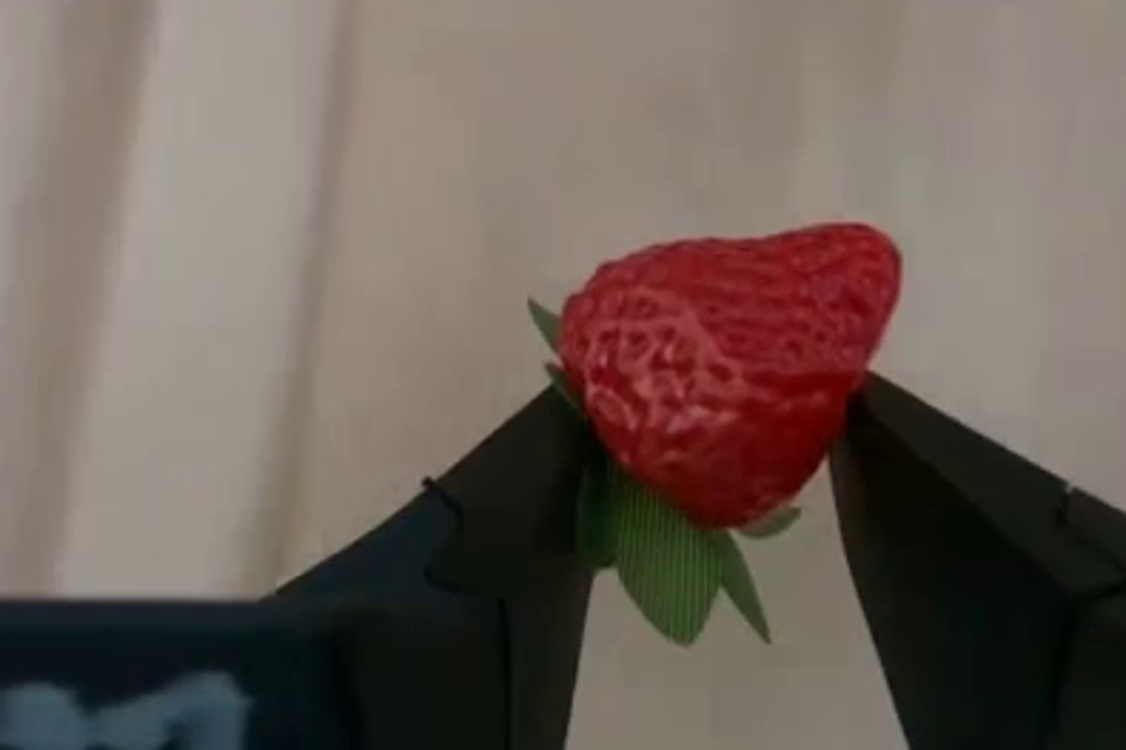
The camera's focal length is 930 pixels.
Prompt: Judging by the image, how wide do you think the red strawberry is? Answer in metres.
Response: about 0.029 m

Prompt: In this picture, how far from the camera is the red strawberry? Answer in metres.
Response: about 0.089 m

